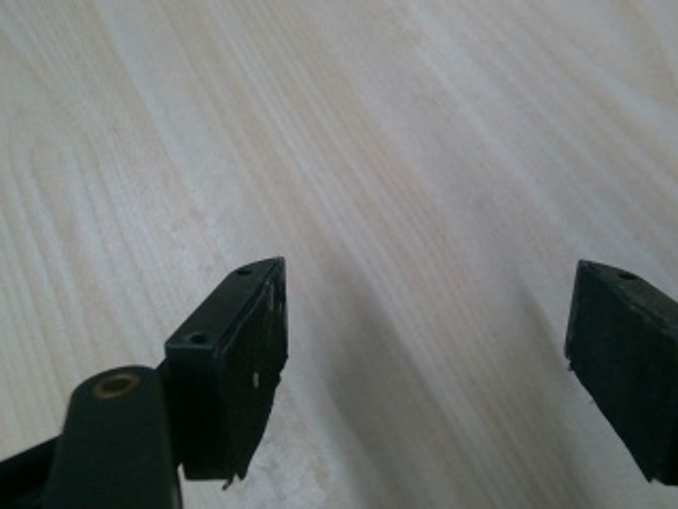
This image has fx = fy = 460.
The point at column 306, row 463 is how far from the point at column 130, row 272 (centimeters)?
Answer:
approximately 7.3 centimetres
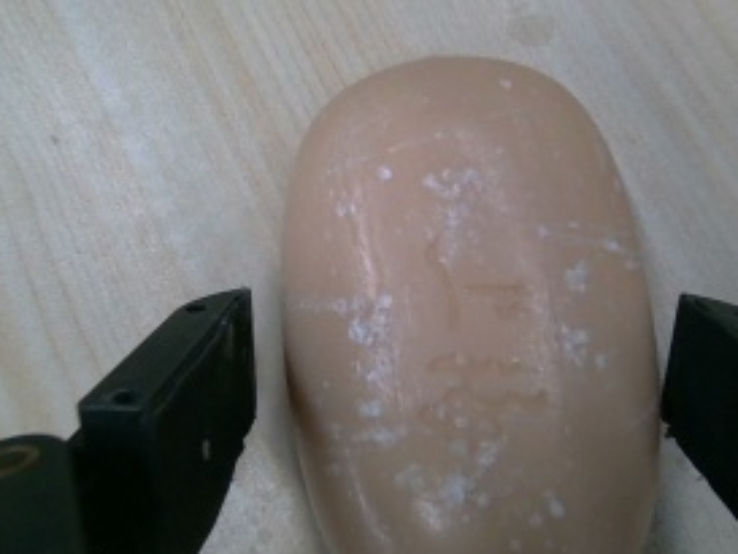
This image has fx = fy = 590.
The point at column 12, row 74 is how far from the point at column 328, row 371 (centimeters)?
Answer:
approximately 9.4 centimetres
